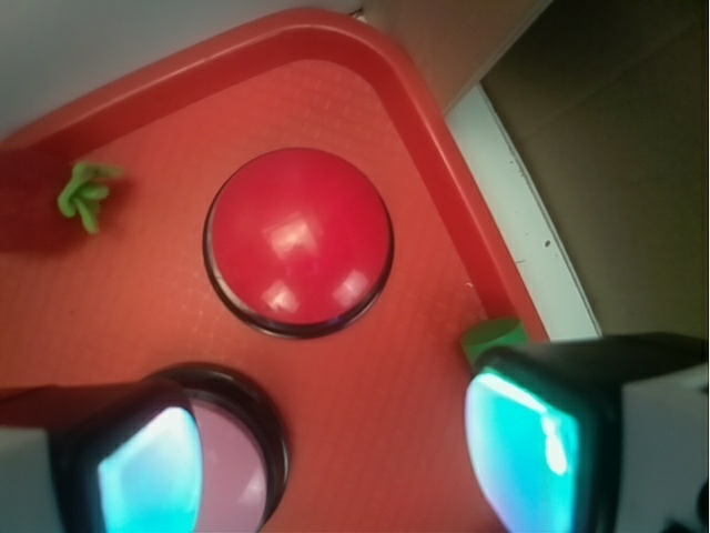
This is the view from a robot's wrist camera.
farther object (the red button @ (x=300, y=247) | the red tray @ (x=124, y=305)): the red tray
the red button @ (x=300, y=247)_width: 8 centimeters
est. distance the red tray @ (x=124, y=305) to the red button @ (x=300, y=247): 10 centimeters
